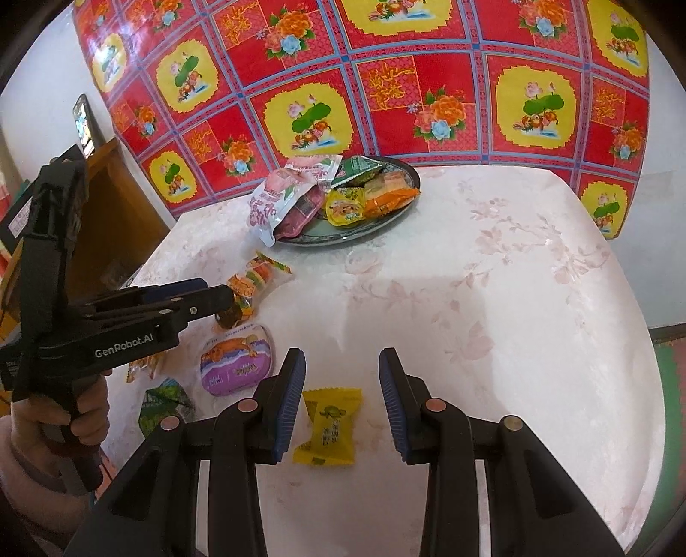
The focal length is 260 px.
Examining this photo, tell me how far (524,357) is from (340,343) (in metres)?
0.120

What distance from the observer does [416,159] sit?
30.3 centimetres

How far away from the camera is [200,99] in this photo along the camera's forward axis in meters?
0.265

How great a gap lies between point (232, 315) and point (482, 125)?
0.340 meters

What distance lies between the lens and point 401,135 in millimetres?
281

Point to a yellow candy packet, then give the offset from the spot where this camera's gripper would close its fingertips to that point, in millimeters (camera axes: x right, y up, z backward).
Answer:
(327, 424), offset (-9, -35, 6)

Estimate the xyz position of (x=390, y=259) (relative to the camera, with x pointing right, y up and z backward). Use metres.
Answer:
(0.038, 0.022, -0.209)

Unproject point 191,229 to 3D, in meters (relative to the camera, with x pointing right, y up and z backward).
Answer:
(-0.248, 0.095, -0.371)

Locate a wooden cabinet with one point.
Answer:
(106, 206)

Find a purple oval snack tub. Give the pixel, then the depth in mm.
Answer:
[235,360], 166 mm

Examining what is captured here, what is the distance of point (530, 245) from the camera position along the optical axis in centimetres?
17.1

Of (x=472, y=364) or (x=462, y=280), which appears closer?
(x=472, y=364)

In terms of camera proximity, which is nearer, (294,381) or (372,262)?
(294,381)

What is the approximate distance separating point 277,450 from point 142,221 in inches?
23.72

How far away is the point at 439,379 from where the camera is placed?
0.138m

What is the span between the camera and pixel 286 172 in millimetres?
247

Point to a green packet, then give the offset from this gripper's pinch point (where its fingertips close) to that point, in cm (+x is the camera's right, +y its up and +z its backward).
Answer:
[164, 401], offset (-13.3, -4.8, -1.9)

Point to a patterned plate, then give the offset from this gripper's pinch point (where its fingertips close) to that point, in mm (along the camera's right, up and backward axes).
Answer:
[343, 236], offset (-2, 82, -103)

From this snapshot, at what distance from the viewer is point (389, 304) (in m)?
0.182

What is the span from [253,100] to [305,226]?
0.653 ft

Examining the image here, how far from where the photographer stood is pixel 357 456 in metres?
0.123

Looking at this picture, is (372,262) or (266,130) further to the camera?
(266,130)
